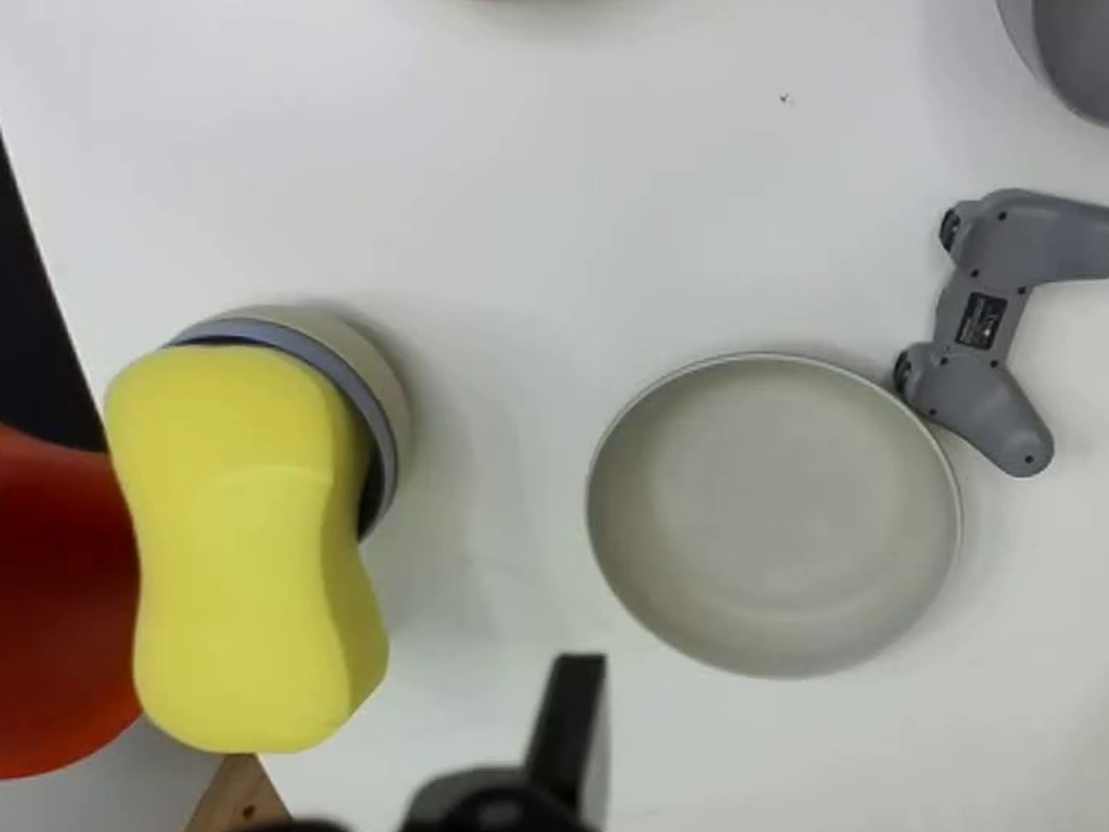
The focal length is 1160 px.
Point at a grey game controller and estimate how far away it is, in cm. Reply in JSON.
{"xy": [978, 319], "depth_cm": 62.9}
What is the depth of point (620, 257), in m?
0.665
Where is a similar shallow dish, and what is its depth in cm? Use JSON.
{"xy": [775, 517], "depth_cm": 73.9}
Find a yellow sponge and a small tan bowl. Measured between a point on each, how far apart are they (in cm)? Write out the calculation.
Yellow sponge: pixel (244, 550), depth ≈ 62.3 cm
Small tan bowl: pixel (373, 365), depth ≈ 67.3 cm
Gap in the image plane ≈ 12.1 cm
Depth gap = 67.3 - 62.3 = 5.0 cm
Distance = √(gap in the image plane² + depth gap²) = √(12.1² + 5.0²) = 13.1 cm
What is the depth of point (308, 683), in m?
0.642
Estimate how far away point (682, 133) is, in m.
0.622
